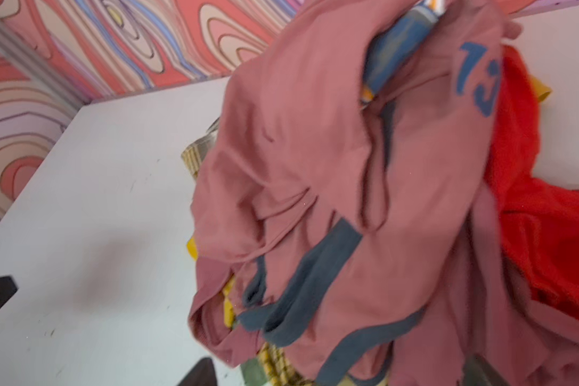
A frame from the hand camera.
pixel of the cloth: (552,361)
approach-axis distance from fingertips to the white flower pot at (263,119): White flower pot not visible
